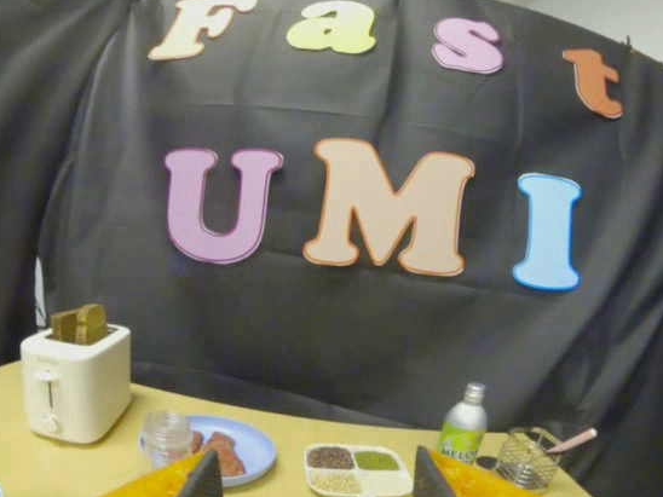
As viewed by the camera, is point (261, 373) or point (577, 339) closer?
point (577, 339)

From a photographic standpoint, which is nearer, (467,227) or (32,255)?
(467,227)

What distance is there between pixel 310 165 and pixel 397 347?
504mm

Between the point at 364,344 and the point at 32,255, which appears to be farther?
the point at 32,255

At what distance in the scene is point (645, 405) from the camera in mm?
650

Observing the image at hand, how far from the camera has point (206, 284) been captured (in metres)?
0.90

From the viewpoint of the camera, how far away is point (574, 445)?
406 millimetres

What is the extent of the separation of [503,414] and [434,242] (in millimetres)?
458

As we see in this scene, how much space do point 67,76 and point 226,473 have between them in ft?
4.34

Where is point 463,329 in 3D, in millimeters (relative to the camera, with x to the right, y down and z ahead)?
(284, 192, 797)

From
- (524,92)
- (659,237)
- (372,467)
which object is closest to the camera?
(372,467)

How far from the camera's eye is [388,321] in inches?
32.51

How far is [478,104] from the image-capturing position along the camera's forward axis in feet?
2.80

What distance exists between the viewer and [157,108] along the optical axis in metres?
0.99

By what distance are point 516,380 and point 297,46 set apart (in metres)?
1.08

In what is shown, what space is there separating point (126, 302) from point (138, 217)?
26.1 cm

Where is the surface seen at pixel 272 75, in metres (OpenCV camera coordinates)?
(-0.149, -0.524, 0.939)

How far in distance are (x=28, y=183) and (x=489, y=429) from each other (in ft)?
4.72

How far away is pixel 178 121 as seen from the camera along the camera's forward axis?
0.97 meters

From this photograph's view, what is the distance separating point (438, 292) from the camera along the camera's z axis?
2.672 ft

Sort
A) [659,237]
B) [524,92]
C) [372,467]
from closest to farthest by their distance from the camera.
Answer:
1. [372,467]
2. [659,237]
3. [524,92]

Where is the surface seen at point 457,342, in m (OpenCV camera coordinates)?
(0.272, 0.225, 0.796)

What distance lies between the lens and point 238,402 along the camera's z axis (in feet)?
2.85
